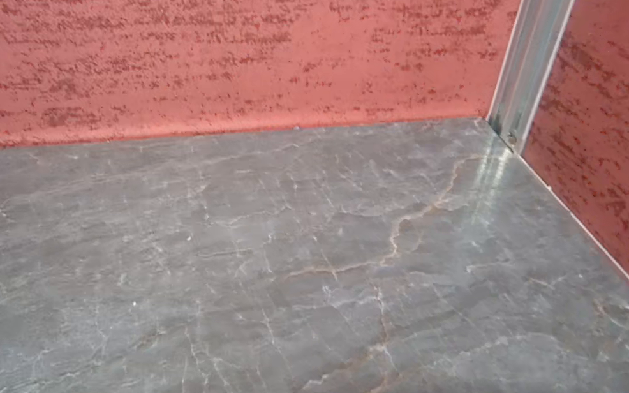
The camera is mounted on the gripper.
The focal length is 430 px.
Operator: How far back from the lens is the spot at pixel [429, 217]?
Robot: About 34.1 cm.
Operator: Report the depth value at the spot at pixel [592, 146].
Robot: About 39.4 cm.
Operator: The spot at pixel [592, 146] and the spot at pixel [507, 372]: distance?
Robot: About 25.0 cm.
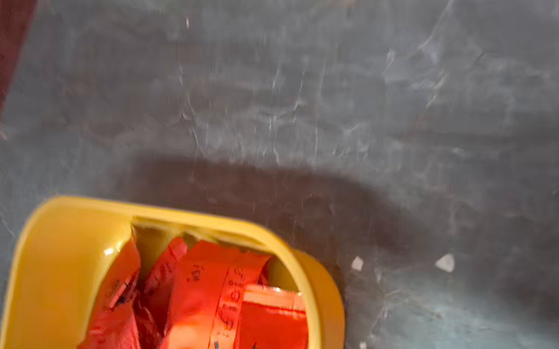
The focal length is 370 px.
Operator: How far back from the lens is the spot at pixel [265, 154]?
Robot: About 26.9 cm.
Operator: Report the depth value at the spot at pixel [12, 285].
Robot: About 26.7 cm.
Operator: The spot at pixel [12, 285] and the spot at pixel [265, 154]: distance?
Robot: About 20.2 cm.
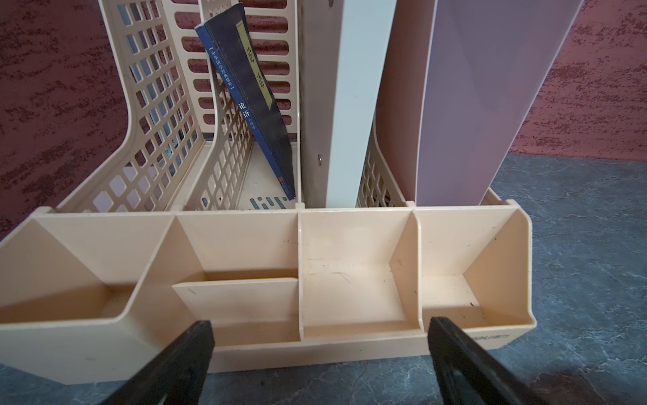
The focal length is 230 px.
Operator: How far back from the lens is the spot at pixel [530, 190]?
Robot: About 34.4 cm.
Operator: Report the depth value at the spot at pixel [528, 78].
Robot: About 13.3 cm.
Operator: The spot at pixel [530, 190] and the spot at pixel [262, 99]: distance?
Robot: About 40.9 cm.
